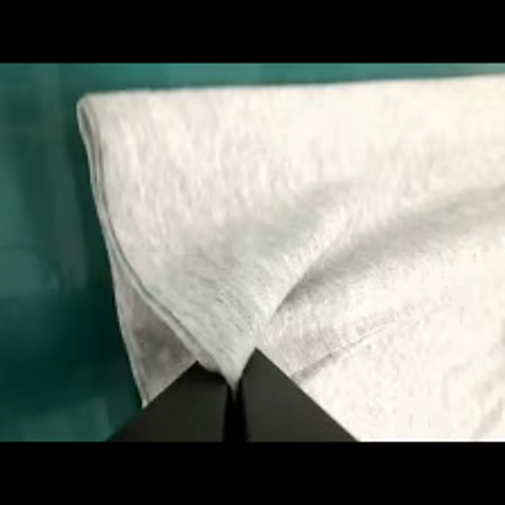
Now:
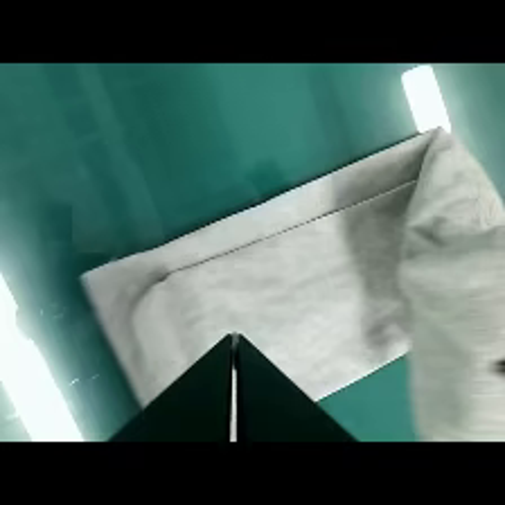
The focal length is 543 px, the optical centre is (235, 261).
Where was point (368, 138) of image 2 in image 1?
out of view
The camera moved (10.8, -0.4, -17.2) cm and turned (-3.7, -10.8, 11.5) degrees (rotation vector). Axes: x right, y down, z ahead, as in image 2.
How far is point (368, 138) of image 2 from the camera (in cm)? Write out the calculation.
In image 1: out of view, so can't triangulate
Depth ≈ 41.1 cm
